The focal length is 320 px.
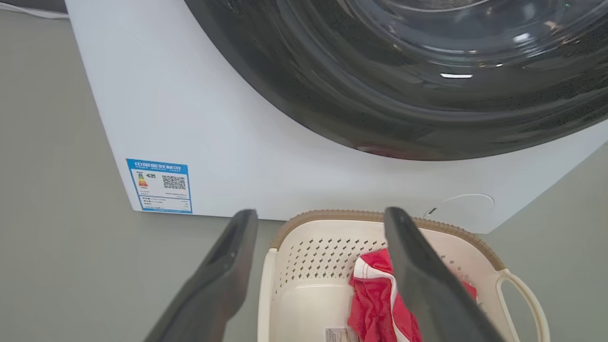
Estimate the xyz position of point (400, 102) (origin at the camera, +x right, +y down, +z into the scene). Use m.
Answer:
(0.095, -0.067, 0.320)

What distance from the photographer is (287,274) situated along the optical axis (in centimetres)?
44.7

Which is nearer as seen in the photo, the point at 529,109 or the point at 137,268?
the point at 529,109

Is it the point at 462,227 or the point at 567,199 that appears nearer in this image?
the point at 462,227

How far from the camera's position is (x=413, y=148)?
35.7 centimetres

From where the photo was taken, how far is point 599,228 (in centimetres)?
74.1

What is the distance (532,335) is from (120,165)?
68.5 centimetres

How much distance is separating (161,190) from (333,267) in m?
0.26

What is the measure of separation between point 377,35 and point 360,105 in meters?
0.06

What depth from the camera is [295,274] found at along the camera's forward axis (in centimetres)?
45.5

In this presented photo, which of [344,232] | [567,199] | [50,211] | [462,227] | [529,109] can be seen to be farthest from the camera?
[567,199]

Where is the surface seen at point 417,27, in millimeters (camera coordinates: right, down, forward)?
(104, -131, 298)

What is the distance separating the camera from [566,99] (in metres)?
0.31

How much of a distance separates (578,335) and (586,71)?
514mm

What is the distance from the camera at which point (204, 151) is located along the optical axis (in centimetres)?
39.4

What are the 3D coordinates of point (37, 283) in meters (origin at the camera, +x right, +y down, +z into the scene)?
(-0.340, 0.143, 0.415)

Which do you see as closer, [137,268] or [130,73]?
[130,73]

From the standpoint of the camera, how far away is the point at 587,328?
54.0 centimetres

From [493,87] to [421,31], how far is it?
0.09 metres

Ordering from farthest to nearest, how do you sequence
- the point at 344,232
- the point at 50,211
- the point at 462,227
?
the point at 462,227 → the point at 50,211 → the point at 344,232

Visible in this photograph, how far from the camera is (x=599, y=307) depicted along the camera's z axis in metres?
0.58

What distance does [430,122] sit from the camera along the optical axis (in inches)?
13.22

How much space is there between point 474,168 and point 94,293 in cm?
53.5
